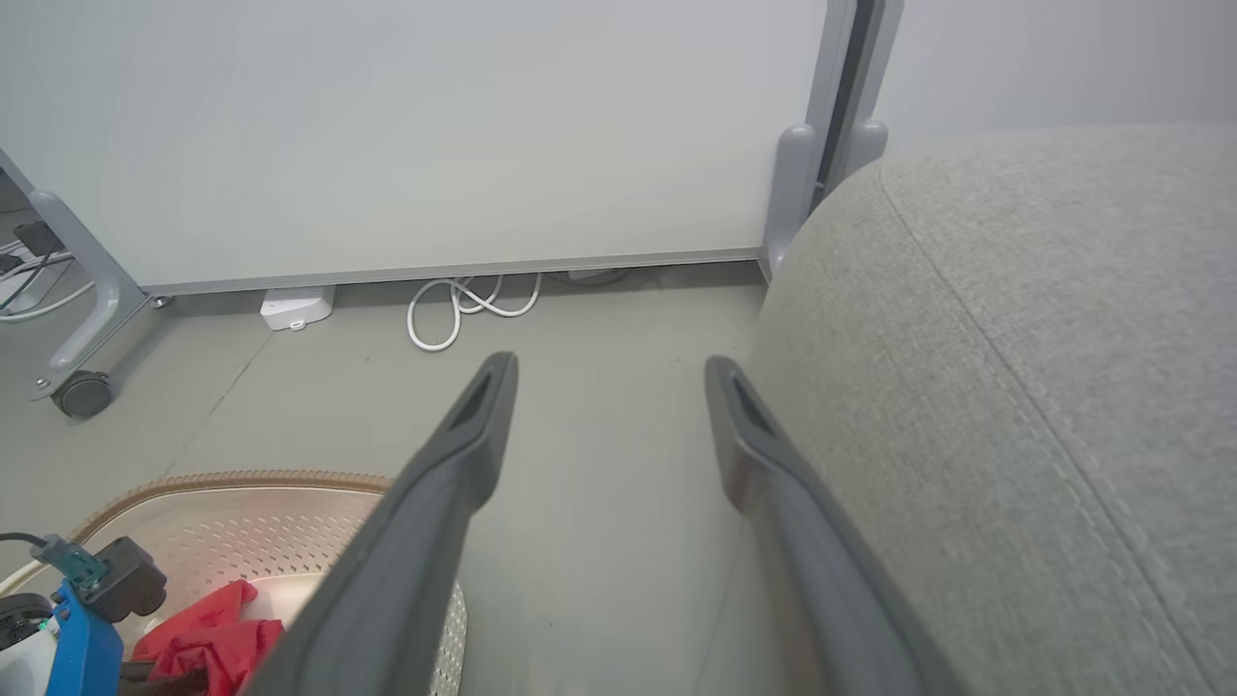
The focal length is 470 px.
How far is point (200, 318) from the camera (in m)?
0.74
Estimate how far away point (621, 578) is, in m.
0.43
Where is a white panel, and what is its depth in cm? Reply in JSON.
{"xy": [436, 127], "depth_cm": 51.9}
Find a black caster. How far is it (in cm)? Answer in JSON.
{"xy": [83, 393], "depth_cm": 59.2}
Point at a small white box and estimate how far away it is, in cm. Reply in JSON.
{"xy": [297, 308], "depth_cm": 69.6}
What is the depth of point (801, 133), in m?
0.52
